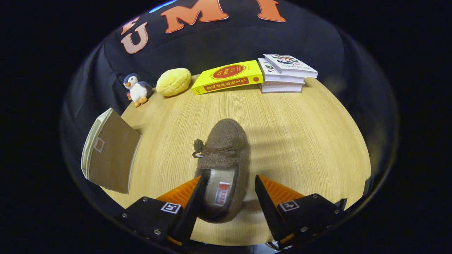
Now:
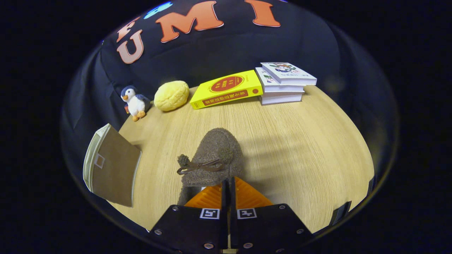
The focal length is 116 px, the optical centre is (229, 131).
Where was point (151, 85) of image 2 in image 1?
[154, 74]
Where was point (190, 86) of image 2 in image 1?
[192, 74]
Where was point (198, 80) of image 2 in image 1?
[201, 68]
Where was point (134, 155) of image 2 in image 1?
[133, 139]
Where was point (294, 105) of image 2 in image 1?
[294, 95]
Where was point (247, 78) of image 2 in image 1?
[248, 67]
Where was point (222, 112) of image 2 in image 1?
[223, 97]
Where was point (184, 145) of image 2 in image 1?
[183, 128]
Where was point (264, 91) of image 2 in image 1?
[264, 79]
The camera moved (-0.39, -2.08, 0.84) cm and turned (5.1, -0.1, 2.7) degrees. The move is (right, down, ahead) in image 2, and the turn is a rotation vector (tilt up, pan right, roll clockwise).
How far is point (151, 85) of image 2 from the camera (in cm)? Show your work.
Same point in image 1: (154, 74)
Lens distortion: too large to triangulate
Depth by eye ≈ 65.1 cm
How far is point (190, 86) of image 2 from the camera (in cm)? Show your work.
Same point in image 1: (192, 74)
Lens distortion: too large to triangulate
Depth by eye ≈ 66.4 cm
